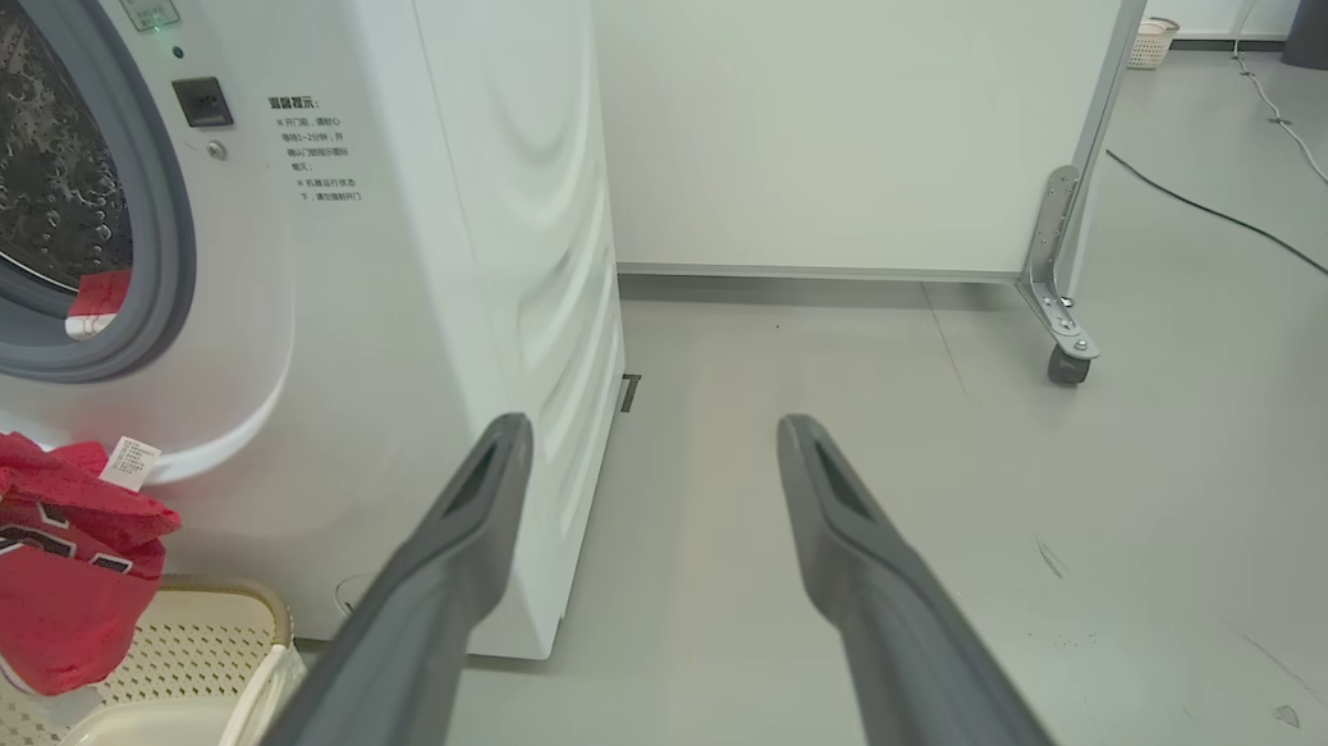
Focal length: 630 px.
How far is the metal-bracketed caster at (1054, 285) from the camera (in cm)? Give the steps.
Real span ≈ 25.7 cm
Endpoints: (1045, 194), (1064, 384)
Span in the image = √((1064 - 1045)² + (384 - 194)²) = 191 px
Distance from the camera = focal length × real span / span in the image = 630 × 25.7 / 191 = 84.8 cm
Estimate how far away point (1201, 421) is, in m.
0.73
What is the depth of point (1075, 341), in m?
0.79
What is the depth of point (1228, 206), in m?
1.25
